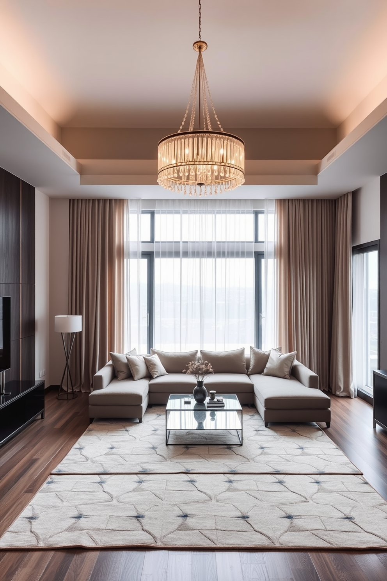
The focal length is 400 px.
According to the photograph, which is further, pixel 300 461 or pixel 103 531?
pixel 300 461

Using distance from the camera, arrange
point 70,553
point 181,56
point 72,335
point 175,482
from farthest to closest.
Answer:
point 72,335 > point 181,56 > point 175,482 > point 70,553

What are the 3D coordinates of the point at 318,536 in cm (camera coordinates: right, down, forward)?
(76, 150, 241)

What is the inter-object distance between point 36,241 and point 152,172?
1.91 m

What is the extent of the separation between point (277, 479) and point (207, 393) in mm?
1466

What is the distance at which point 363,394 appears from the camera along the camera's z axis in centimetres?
557

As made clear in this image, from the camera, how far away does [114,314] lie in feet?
20.1

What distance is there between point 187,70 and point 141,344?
390cm

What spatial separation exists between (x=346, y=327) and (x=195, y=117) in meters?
3.57

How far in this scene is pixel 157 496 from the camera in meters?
2.89

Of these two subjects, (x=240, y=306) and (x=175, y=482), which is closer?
(x=175, y=482)

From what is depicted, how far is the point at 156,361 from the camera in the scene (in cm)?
534

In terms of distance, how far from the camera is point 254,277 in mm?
6285

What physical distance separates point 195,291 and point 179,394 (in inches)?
74.6

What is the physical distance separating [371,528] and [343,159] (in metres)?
3.49

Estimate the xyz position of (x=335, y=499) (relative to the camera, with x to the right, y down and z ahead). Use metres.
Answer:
(1.02, 1.50, 2.85)

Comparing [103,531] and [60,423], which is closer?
[103,531]

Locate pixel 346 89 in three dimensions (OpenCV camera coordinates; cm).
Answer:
(168, -221, 435)

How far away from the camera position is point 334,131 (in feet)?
17.5

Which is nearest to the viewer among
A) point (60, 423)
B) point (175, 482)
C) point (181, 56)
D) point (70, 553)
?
point (70, 553)

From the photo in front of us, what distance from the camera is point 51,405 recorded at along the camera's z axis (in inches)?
208

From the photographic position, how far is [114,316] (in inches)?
241

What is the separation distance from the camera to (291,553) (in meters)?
2.28
